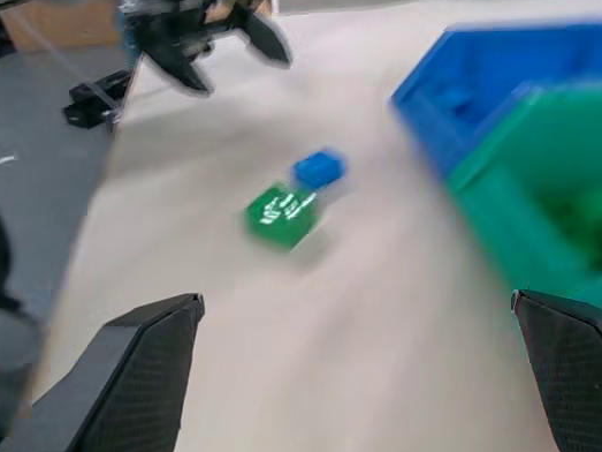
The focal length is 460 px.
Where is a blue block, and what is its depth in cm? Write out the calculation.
Location: (324, 167)
Edges: (296, 182), (342, 159)
Span in the image = sqrt((342 - 296)^2 + (182 - 159)^2) = 51 px
True span ≈ 3.4 cm
Distance from the camera = focal length * true span / span in the image = 460 * 3.4 / 51 = 30.7 cm
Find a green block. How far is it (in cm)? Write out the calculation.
Location: (282, 213)
Edges: (252, 202), (313, 226)
Span in the image = sqrt((313 - 252)^2 + (226 - 202)^2) = 66 px
True span ≈ 3.8 cm
Distance from the camera = focal length * true span / span in the image = 460 * 3.8 / 66 = 26.5 cm
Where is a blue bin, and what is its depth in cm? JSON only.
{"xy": [469, 81], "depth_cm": 33.3}
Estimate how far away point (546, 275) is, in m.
0.192
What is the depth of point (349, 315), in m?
0.226
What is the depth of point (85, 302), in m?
0.238
